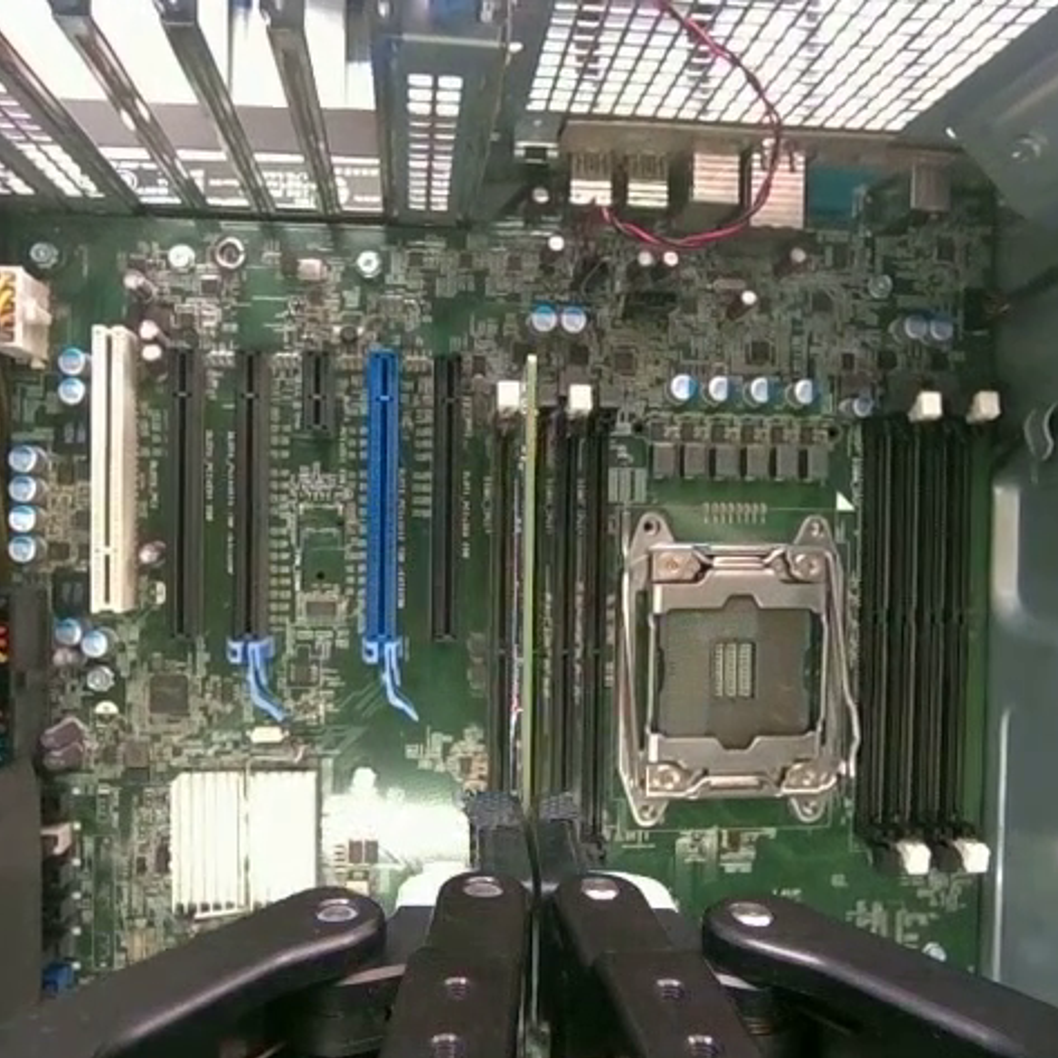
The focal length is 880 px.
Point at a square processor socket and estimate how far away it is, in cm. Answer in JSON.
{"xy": [734, 692], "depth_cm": 29.0}
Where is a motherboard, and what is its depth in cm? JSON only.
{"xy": [401, 520], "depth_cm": 28.2}
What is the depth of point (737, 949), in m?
0.095
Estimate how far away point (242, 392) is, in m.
0.269
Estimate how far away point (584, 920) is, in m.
0.101
